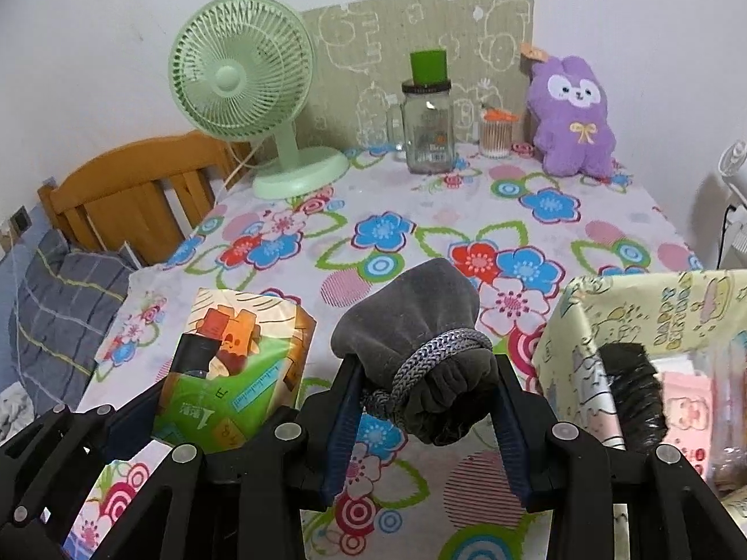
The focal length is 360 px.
Jaw opening for the grey drawstring pouch?
4.1 centimetres
distance from camera to the yellow cartoon-print fabric bin?
19.7 centimetres
From where this photo was taken, how far away is the purple plush toy?
46.4 centimetres
